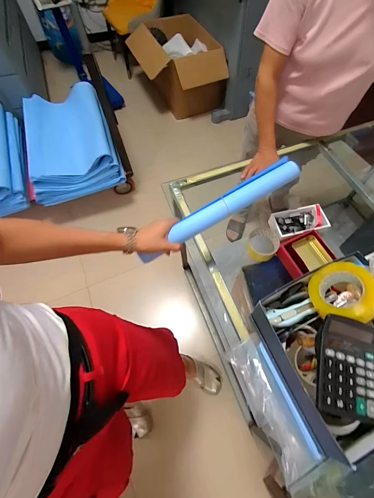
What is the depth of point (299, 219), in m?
0.753
